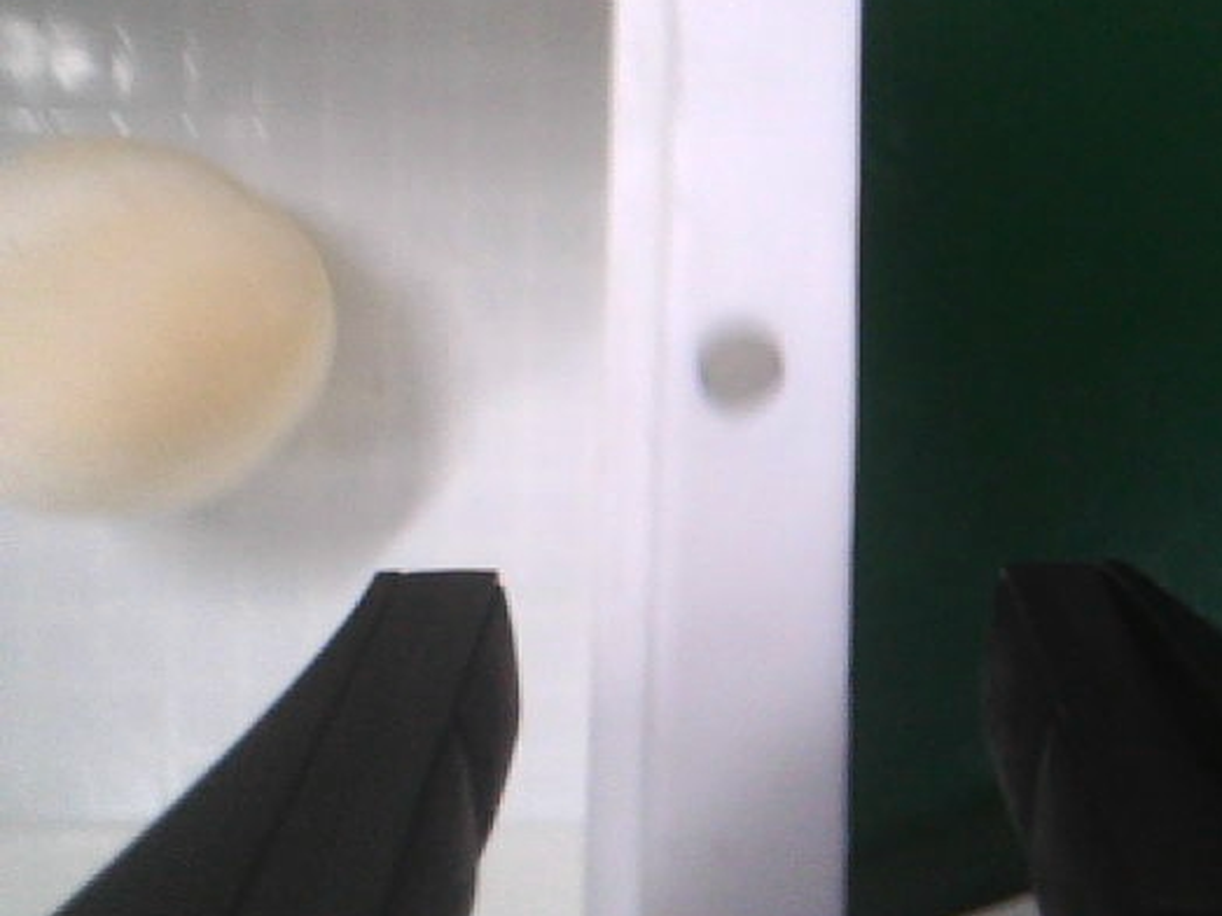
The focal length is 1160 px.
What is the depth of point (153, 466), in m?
0.233
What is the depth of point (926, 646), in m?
0.301
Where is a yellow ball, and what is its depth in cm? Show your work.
Position in the image: (141, 321)
Endpoints: (168, 150), (168, 510)
Size in pixels = 510 - 150 = 360 px
True size ≈ 7.7 cm
Distance from the camera = focal length · true size / size in pixels = 1160 · 7.7 / 360 = 24.8 cm
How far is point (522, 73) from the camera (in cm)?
29.6
